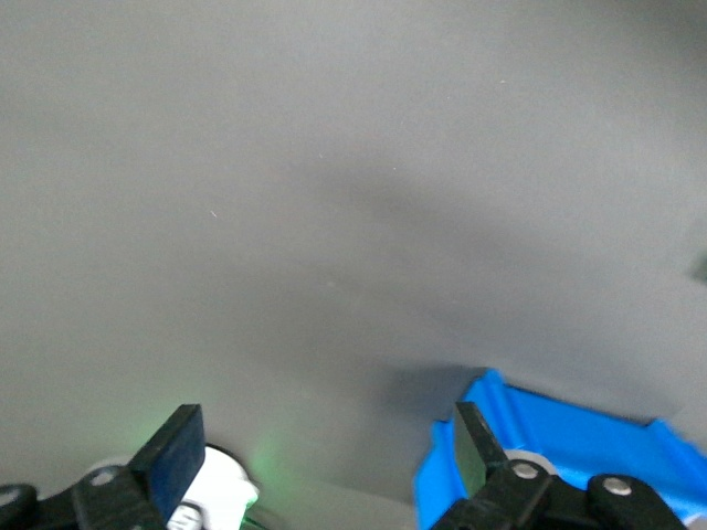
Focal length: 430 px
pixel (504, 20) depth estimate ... 40 cm
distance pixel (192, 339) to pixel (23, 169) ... 28 cm
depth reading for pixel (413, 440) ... 65 cm
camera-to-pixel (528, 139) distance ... 45 cm
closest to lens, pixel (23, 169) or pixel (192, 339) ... Pixel (23, 169)
